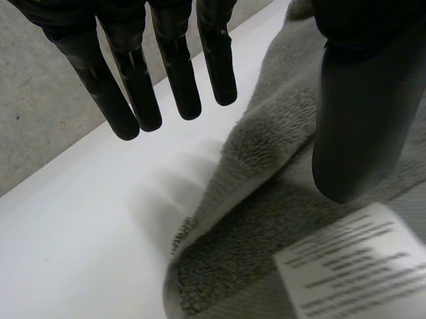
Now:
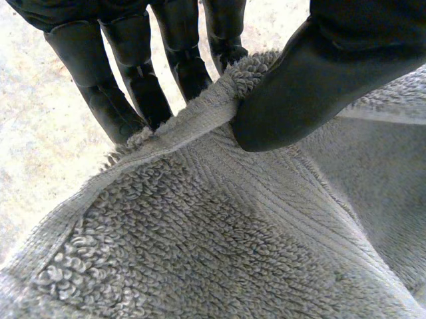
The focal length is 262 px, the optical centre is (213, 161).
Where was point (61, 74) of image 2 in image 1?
out of view
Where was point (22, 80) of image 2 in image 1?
out of view
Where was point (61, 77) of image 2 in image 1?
out of view
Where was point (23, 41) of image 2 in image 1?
out of view
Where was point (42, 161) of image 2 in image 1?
out of view
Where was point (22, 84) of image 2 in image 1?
out of view
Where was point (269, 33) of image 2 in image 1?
out of view
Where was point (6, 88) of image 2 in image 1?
out of view
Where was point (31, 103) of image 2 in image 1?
out of view
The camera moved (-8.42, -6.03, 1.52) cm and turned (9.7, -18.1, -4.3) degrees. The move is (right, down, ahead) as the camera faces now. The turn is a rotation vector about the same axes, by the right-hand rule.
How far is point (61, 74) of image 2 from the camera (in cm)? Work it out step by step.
Match in image 1: out of view, so can't triangulate
Depth ≈ 51.2 cm
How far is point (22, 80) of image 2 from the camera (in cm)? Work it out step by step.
Match in image 1: out of view, so can't triangulate
Depth ≈ 49.6 cm
